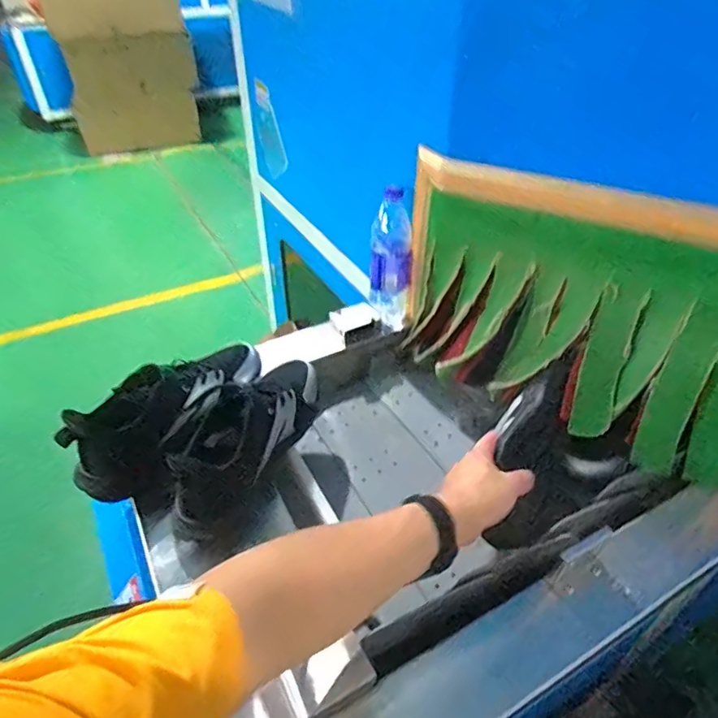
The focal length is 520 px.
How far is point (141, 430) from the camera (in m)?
0.613
